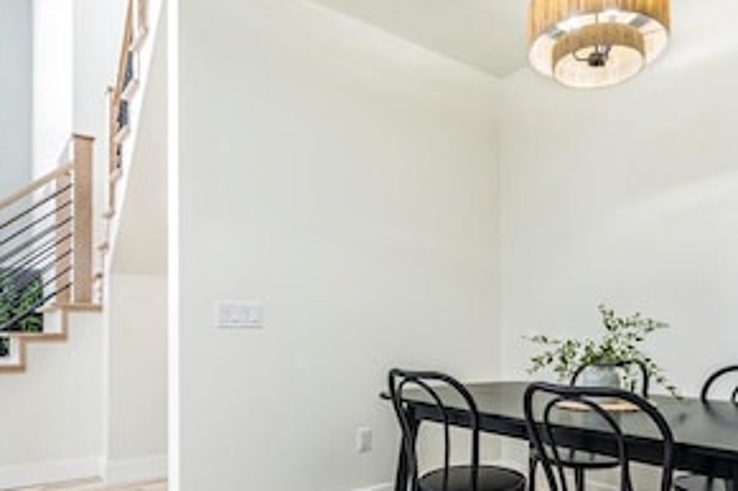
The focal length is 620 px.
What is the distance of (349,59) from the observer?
11.5 ft

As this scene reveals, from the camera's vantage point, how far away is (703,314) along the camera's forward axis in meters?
2.63

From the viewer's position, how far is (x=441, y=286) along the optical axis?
3654 mm

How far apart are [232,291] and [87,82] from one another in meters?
4.48

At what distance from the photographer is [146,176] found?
4089mm

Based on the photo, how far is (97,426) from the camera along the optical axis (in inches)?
172

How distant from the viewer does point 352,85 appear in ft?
11.4

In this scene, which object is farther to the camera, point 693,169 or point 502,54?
point 502,54

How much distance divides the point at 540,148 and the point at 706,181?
1.15 m

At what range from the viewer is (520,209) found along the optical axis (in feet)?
12.5

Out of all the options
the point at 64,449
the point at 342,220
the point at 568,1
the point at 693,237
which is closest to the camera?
the point at 568,1

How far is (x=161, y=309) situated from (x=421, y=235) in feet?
6.45

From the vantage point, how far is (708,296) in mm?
2625

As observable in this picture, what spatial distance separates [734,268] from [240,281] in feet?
7.41

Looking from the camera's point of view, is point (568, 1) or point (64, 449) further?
point (64, 449)

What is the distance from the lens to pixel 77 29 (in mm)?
6752

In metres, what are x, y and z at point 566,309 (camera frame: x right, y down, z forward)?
(1.15, 0.37, 3.40)

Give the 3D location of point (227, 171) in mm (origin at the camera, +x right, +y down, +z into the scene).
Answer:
(-605, -308, 3039)

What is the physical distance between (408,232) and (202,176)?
1.15 meters

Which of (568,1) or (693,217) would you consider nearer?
(568,1)

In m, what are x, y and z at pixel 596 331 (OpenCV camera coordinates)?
(1.25, 0.47, 3.17)

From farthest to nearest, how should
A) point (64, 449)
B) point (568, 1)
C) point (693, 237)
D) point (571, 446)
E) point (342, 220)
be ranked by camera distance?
point (64, 449)
point (342, 220)
point (693, 237)
point (568, 1)
point (571, 446)

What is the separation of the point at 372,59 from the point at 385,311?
1.37m
